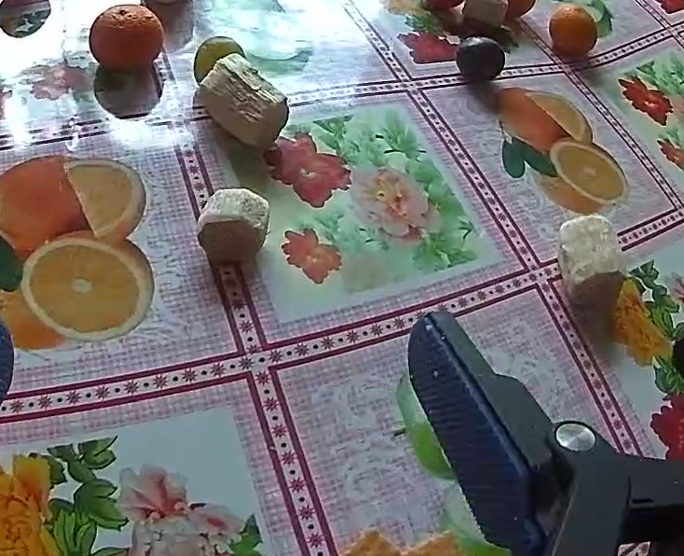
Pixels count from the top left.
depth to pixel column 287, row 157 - 0.246 m
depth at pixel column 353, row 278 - 0.217 m
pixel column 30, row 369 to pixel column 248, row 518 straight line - 0.086 m
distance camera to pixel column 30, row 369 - 0.169 m
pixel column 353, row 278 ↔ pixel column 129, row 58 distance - 0.146 m
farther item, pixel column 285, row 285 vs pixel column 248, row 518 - Pixel column 285, row 285
